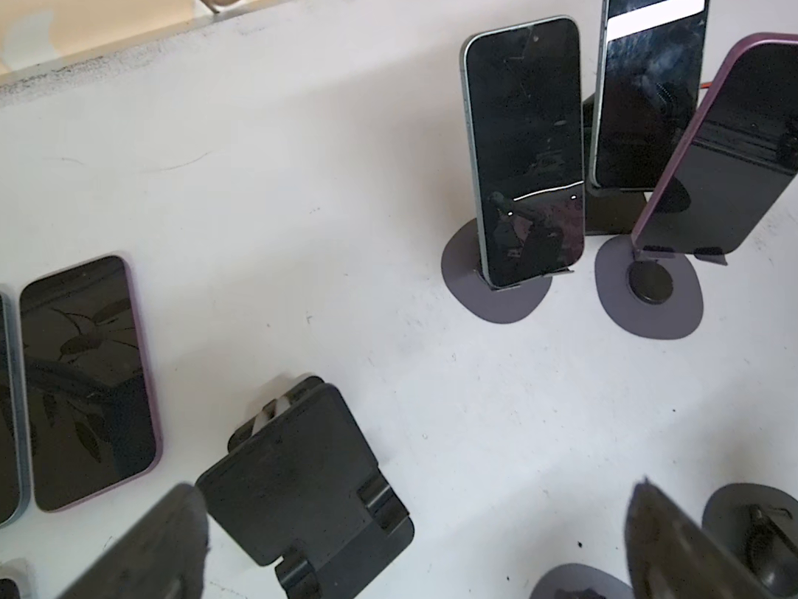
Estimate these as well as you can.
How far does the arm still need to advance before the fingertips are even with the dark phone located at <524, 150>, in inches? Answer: 9 in
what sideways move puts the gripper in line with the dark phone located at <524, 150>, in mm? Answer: 62 mm to the right
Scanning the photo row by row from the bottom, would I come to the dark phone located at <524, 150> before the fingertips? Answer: no
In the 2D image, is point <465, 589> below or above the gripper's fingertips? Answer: below
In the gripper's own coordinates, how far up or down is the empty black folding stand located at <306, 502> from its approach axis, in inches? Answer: 5 in down
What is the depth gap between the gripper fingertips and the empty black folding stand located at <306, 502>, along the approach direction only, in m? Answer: 0.09 m
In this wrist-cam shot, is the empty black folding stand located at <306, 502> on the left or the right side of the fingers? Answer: left
